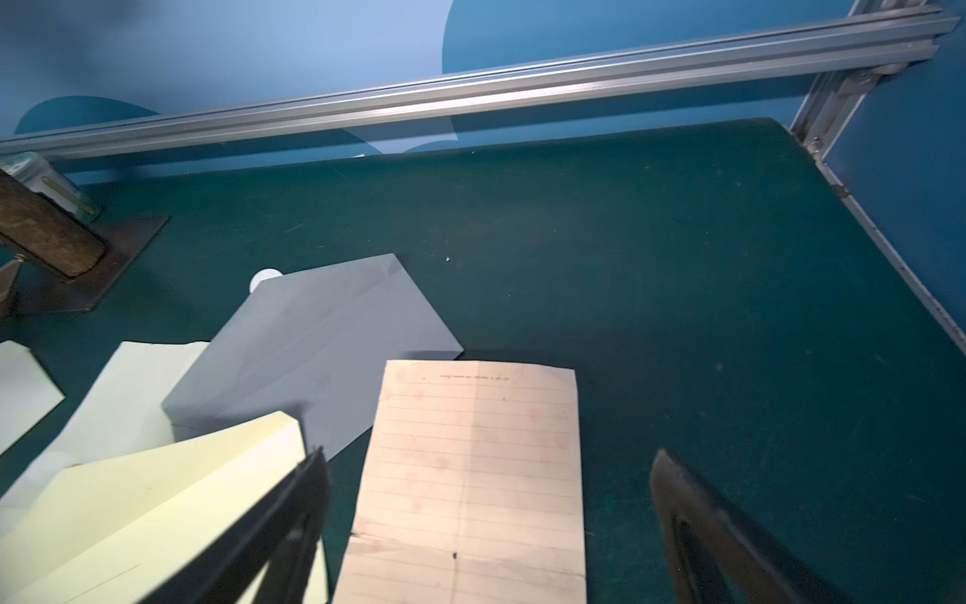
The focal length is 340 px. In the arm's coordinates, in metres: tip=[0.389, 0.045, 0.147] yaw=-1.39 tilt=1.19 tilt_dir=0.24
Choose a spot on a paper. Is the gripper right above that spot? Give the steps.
Paper: pixel (468, 527)
Going straight down, the gripper lands at: (519, 542)
Gap right in the image ≈ -0.031 m
Gap up in the image ≈ 0.008 m
Image right, in the arm's axes = (cos(yaw), sin(yaw)) = (cos(-1.39), sin(-1.39)) = (0.180, -0.984)
Image up, in the arm's axes = (-sin(yaw), cos(yaw)) = (0.984, 0.180)
Move = gap right · image right + gap up · image up = -0.031 · (0.180, -0.984) + 0.008 · (0.984, 0.180) = (0.002, 0.032) m
New position = tip + move = (0.389, 0.045) + (0.002, 0.032) = (0.391, 0.077) m
Distance to move = √(0.002² + 0.032²) = 0.032 m
Lined up (within 0.02 m)? 0.032 ≥ 0.02, so no
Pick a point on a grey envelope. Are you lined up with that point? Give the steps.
Grey envelope: pixel (307, 343)
Going straight down, the gripper lands at: (519, 542)
Gap right in the image ≈ -0.185 m
Gap up in the image ≈ 0.139 m
Image right, in the arm's axes = (cos(yaw), sin(yaw)) = (cos(-1.39), sin(-1.39)) = (0.180, -0.984)
Image up, in the arm's axes = (-sin(yaw), cos(yaw)) = (0.984, 0.180)
Move = gap right · image right + gap up · image up = -0.185 · (0.180, -0.984) + 0.139 · (0.984, 0.180) = (0.103, 0.207) m
New position = tip + move = (0.389, 0.045) + (0.103, 0.207) = (0.492, 0.252) m
Distance to move = √(0.103² + 0.207²) = 0.231 m
Lined up (within 0.02 m)? 0.231 ≥ 0.02, so no
